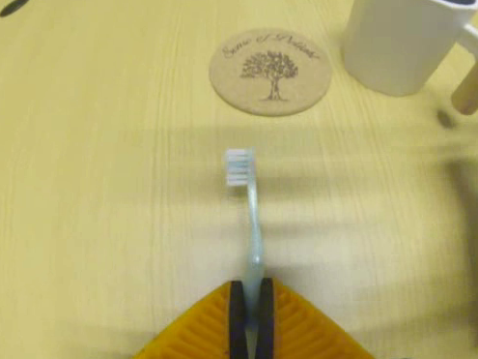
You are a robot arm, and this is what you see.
Input: What's the minimum gripper opening that fits around the round cork coaster at (271, 70)?
Output: roughly 8.8 cm
Input: Let me check the distance from the round cork coaster at (271, 70) to the toothbrush at (240, 160).
Output: roughly 10.0 cm
Input: Camera-to-round cork coaster at (271, 70) range?
Output: roughly 20.9 cm
Input: How far back from the lens is the white cup at (417, 2)?
Output: roughly 13.2 cm
